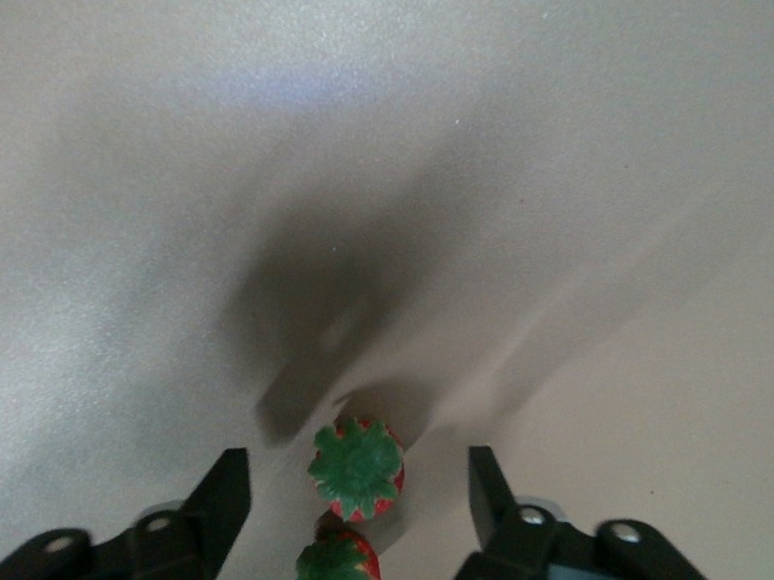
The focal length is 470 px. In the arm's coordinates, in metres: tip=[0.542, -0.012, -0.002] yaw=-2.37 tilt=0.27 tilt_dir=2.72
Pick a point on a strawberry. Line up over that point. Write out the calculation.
Strawberry: pixel (356, 470)
Spot straight below the gripper: (359, 462)
Gap right in the image: about -0.001 m
Gap up in the image: about 0.011 m
Image right, in the arm's axes = (cos(yaw), sin(yaw)) = (cos(-2.37), sin(-2.37)) = (-0.717, -0.697)
Image up, in the arm's axes = (-sin(yaw), cos(yaw)) = (0.697, -0.717)
Move = gap right * image right + gap up * image up = -0.001 * (-0.717, -0.697) + 0.011 * (0.697, -0.717) = (0.008, -0.007) m
New position = tip + move = (0.542, -0.012) + (0.008, -0.007) = (0.550, -0.019) m
Distance to move = sqrt(0.008^2 + (-0.007)^2) = 0.011 m
Lined up before moving (within 0.02 m)? 0.011 < 0.02, so yes
